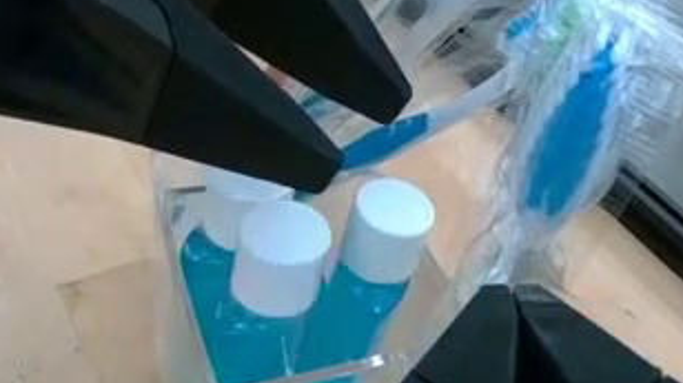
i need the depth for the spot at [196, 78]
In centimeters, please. I'd say 12.9 centimeters.
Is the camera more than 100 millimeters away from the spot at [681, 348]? yep
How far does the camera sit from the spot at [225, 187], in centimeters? I'd say 17.9 centimeters.
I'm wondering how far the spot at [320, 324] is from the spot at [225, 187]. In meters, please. Roughly 0.041 meters.
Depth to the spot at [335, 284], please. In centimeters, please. 18.4 centimeters, roughly.
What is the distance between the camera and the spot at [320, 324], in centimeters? Its depth is about 18.3 centimeters.
